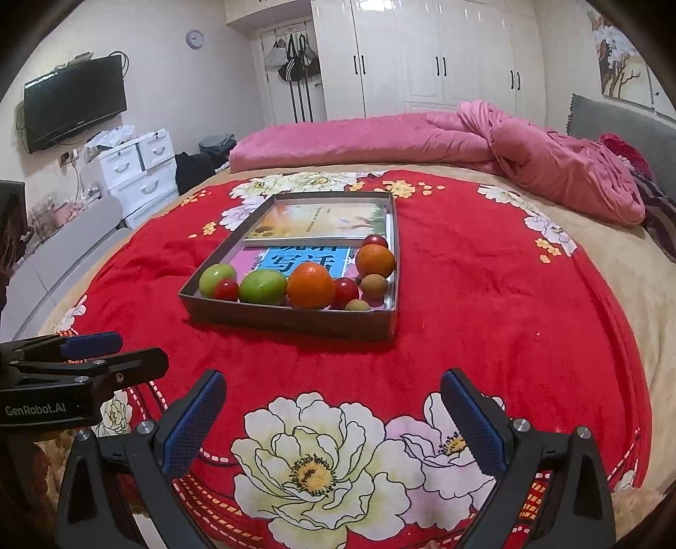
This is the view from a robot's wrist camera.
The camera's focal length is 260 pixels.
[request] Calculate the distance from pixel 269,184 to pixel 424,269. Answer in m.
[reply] approximately 0.446 m
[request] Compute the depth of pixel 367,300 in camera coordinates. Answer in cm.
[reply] approximately 25.8 cm
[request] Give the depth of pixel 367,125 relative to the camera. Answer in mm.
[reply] approximately 772 mm
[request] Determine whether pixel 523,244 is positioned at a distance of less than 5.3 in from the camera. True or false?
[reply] false
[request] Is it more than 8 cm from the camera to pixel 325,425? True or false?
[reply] true
